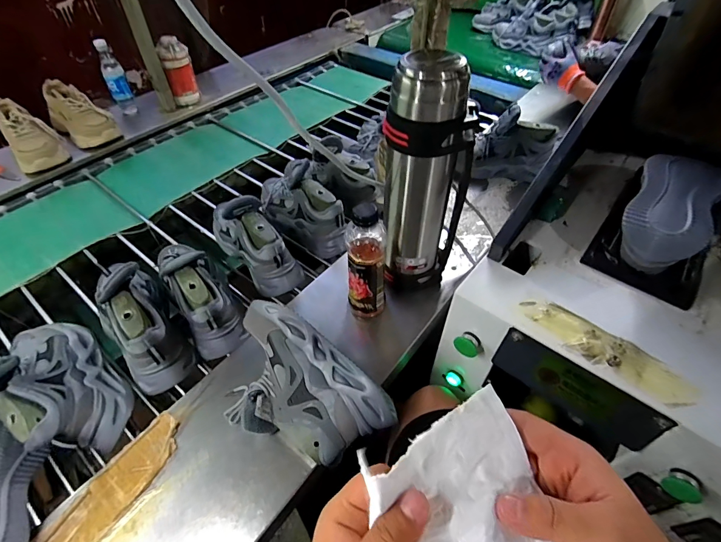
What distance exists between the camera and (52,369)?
1.921 ft

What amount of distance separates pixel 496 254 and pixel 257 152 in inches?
32.40

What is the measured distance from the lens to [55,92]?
41.98 inches

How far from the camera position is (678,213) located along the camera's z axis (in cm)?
52.3

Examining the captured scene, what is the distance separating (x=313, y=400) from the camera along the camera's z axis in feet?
1.704

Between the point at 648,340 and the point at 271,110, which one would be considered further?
the point at 271,110

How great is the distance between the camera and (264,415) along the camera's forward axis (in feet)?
1.793

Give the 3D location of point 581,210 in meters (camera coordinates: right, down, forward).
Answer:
(0.389, -0.107, 0.664)

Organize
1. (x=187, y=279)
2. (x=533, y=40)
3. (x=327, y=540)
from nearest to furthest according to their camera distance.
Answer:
1. (x=327, y=540)
2. (x=187, y=279)
3. (x=533, y=40)

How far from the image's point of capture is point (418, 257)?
67.7 centimetres

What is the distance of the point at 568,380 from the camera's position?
50.2 cm

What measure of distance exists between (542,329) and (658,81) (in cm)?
45.1

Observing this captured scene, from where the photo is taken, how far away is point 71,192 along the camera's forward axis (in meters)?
1.007

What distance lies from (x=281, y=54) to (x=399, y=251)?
4.450 ft

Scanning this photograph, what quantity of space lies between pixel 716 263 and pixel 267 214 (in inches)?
33.18

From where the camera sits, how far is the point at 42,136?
3.278 ft

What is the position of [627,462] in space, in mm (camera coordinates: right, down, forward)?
(374, 268, 528)

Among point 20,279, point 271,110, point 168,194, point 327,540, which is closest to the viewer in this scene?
point 327,540

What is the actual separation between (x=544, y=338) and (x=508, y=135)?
59.4 centimetres

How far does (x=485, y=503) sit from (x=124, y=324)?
0.568 m

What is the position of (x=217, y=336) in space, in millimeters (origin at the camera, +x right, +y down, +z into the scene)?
(-247, 113, 652)

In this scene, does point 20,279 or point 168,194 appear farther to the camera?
point 168,194

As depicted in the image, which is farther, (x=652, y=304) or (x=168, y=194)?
(x=168, y=194)
